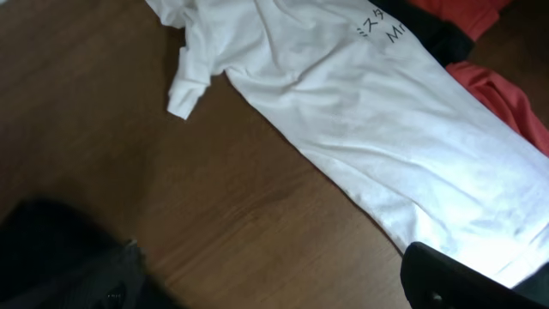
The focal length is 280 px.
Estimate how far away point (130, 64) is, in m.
0.348
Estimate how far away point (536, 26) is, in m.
0.343
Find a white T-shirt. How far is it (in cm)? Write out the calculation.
Pixel: (327, 64)
Endpoints: (323, 171), (407, 29)
Span in the image = √((407 - 323)² + (171 - 29)²) = 165 px
Physical span ≈ 18.4 cm
Distance from the camera = focal length × physical span / span in the image = 280 × 18.4 / 165 = 31.2 cm
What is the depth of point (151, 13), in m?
0.361
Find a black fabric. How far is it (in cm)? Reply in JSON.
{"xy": [449, 44], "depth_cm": 31.5}
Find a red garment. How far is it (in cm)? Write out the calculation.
Pixel: (502, 97)
Endpoints: (495, 113), (517, 87)
Span in the image = √((517 - 495)² + (113 - 87)²) = 34 px
Physical span ≈ 3.8 cm
Distance from the camera = focal length × physical span / span in the image = 280 × 3.8 / 34 = 31.3 cm
